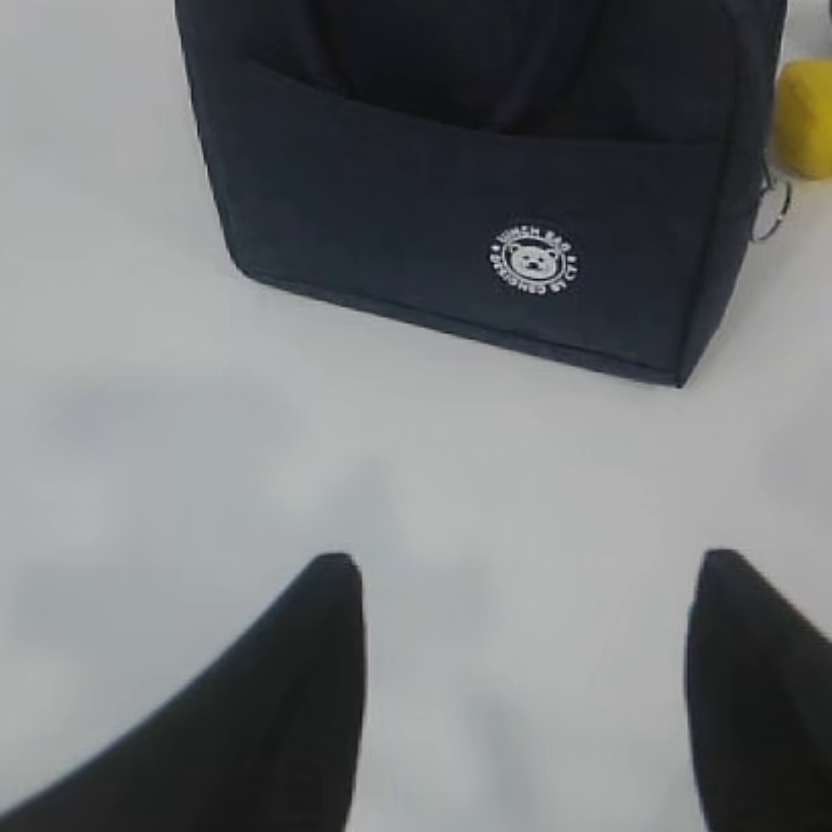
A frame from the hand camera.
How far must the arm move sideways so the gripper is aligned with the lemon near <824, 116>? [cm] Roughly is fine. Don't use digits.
fifteen centimetres right
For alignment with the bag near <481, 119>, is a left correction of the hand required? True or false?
true
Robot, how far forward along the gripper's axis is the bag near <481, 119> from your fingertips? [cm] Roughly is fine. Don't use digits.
twenty-six centimetres
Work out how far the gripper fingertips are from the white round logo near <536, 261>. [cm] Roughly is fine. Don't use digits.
twenty-eight centimetres
